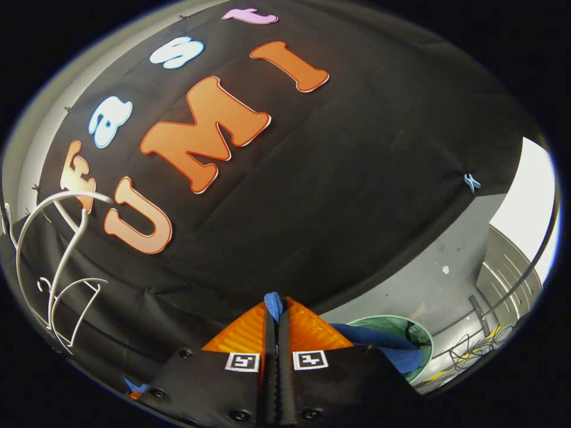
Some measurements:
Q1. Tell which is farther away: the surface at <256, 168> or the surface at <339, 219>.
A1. The surface at <339, 219>.

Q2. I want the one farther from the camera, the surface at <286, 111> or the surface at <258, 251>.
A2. The surface at <258, 251>.

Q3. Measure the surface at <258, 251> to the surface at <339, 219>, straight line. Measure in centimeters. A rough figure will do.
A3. 34 centimetres.

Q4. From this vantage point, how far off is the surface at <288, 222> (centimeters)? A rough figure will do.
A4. 69 centimetres.

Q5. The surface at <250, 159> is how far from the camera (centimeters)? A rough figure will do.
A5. 58 centimetres.

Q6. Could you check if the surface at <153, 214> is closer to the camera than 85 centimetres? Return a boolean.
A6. True

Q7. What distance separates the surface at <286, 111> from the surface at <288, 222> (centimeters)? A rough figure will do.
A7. 44 centimetres.

